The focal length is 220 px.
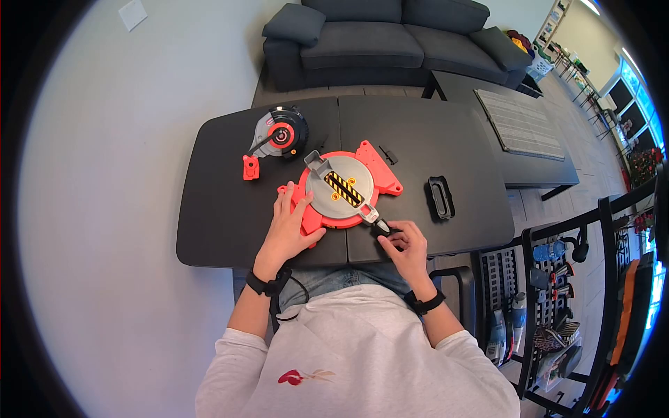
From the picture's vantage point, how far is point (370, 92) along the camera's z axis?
1.387 meters

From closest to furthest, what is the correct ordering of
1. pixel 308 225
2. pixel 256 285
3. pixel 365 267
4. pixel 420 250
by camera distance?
1. pixel 256 285
2. pixel 420 250
3. pixel 308 225
4. pixel 365 267

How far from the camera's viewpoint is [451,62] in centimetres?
113.0

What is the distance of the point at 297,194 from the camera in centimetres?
45.4

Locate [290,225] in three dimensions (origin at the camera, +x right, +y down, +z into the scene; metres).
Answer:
(-0.106, 0.023, 0.410)

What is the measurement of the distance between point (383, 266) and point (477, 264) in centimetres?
83.5

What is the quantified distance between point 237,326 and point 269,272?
133 mm

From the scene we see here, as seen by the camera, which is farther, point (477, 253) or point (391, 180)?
point (477, 253)

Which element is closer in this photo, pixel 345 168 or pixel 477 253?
pixel 345 168

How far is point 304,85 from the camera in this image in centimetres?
134.5

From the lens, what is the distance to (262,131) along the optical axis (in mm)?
449

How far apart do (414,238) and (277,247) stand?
258 mm

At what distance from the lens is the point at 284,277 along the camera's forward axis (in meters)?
0.417

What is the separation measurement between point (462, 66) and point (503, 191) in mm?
1271

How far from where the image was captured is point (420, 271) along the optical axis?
15.32 inches

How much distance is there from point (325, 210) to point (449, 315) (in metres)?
0.349

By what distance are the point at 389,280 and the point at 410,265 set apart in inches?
4.80

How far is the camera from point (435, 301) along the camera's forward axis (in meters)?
0.378

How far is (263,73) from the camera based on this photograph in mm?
1247

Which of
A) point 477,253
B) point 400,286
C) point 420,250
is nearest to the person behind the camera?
point 420,250

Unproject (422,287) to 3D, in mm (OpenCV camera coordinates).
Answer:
(152, 146, 386)

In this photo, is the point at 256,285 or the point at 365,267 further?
the point at 365,267

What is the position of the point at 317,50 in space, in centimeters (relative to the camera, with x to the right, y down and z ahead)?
(-16.7, -100.5, 103.5)
